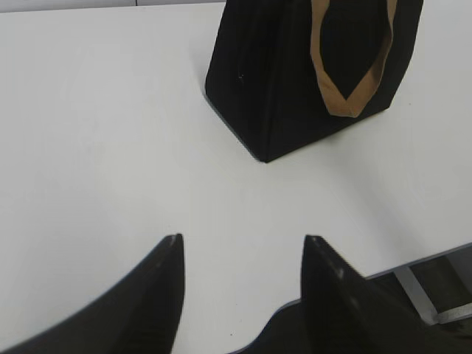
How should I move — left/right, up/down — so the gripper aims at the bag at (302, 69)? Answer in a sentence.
To face the bag at (302, 69) head-on, the hand should translate 6.6 cm right and 3.2 cm up.

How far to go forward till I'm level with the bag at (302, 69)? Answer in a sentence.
Ignoring sideways offset, the bag at (302, 69) is ahead of the fingertips along the gripper's pointing direction by 29.7 cm.

